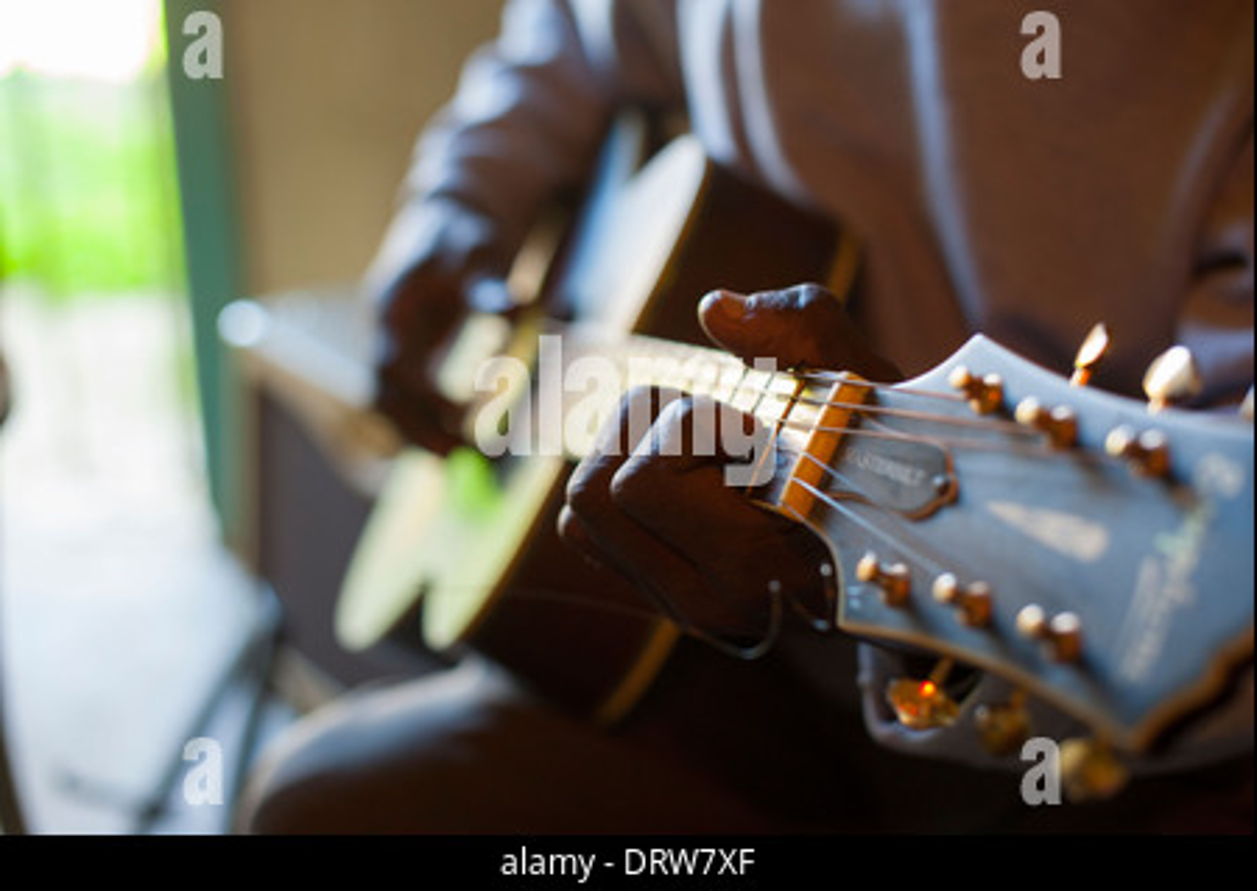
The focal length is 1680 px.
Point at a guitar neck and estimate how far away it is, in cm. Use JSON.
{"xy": [655, 367], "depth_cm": 67.1}
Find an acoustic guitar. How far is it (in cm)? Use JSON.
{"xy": [509, 504], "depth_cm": 82.9}
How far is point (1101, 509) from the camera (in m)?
0.453
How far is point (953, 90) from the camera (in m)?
0.622
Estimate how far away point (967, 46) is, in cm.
61.0
